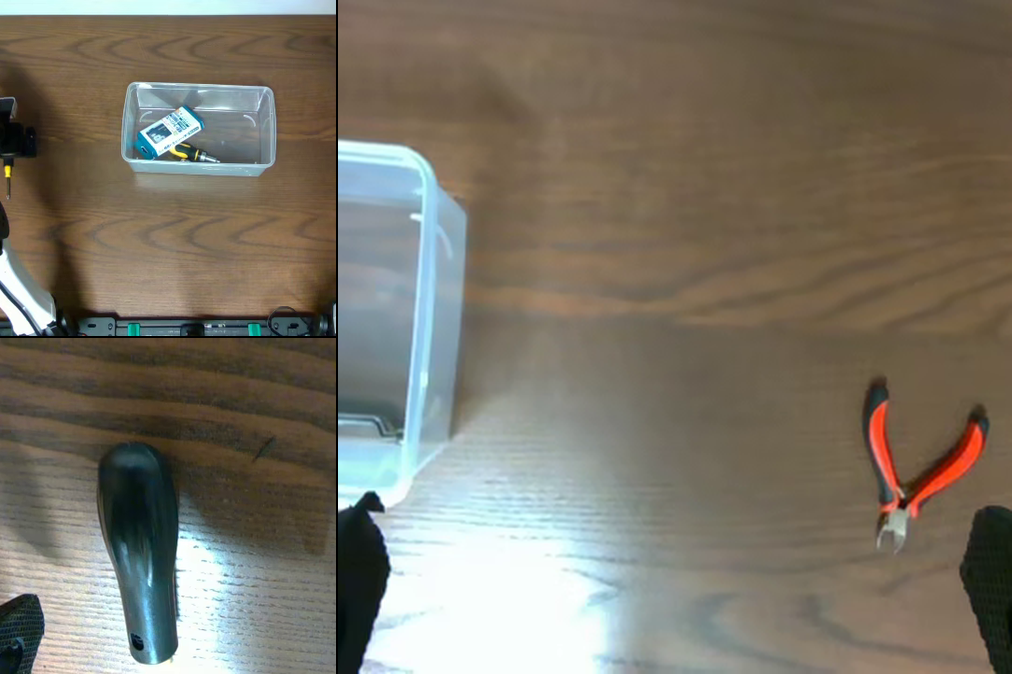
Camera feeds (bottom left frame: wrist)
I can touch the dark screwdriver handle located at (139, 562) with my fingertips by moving 1.5 cm left, 1.6 cm up and 0.5 cm forward.
